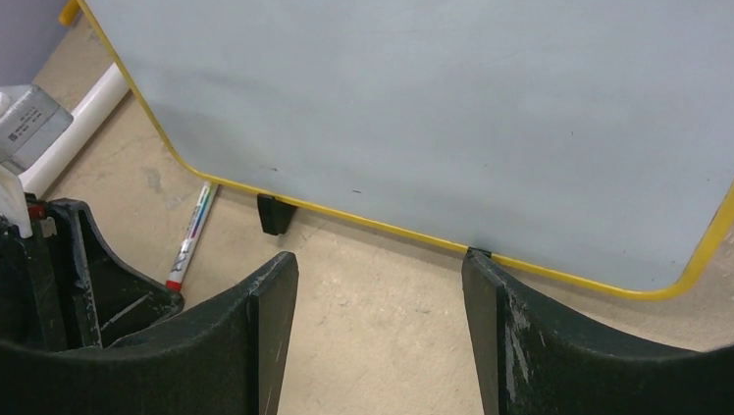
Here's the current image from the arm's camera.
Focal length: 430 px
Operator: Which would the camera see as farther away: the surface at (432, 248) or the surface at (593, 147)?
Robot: Of the surface at (432, 248) and the surface at (593, 147), the camera is farther from the surface at (432, 248).
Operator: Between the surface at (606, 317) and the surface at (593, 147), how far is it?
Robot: The surface at (593, 147) and the surface at (606, 317) are 4.4 in apart.
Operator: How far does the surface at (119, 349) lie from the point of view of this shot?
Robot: From the lens, the surface at (119, 349) is about 2.4 in away.
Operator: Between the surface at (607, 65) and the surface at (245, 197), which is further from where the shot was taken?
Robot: Of the surface at (245, 197) and the surface at (607, 65), the one farther from the camera is the surface at (245, 197).
